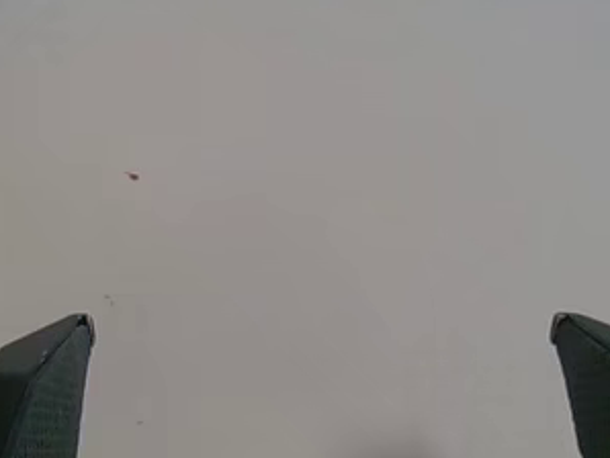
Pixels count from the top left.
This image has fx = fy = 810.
Input: Point [11, 430] is it farther from camera than point [365, 303]? (Y/N)
Output: N
Input: What's the range from the camera to point [432, 266]? Round it. Write numbers in words.
Output: nineteen centimetres
Input: Tell me how far into the scene point [306, 350] sits, measured from the camera. Round it. Write numbers in words.
Output: seventeen centimetres
Input: Work out how far point [398, 326] is from the camera's viewpoint. Round it. Write numbers in words.
Output: eighteen centimetres
Input: At what distance from the camera does point [226, 303] appear? Round it. Write numbers in words.
Output: eighteen centimetres
Input: Find the real distance, not the image one, between point [306, 350] and point [398, 326]. Round it. Write numbers in words.
Output: two centimetres
Input: I'd like the distance from the camera to point [428, 317]. Round it. Write numbers in words.
Output: eighteen centimetres
